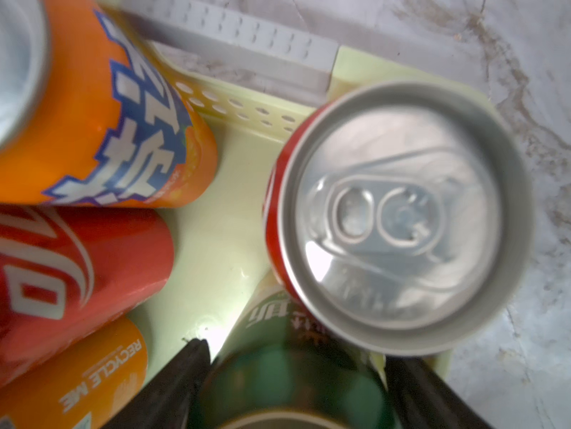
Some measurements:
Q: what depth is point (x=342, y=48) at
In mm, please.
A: around 83 mm
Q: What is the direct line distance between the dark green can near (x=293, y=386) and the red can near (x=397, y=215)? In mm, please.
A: around 44 mm
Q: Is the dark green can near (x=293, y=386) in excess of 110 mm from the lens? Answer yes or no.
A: no
